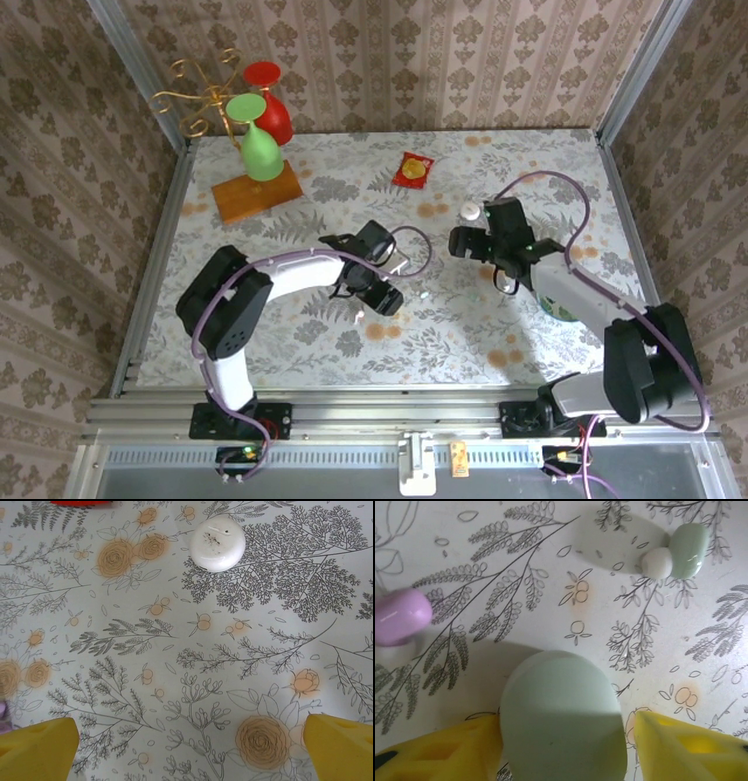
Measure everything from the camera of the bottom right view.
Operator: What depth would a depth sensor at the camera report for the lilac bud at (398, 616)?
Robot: About 0.069 metres.
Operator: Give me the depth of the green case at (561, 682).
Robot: About 0.075 metres.
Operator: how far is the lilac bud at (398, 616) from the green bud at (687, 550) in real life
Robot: About 0.105 metres.
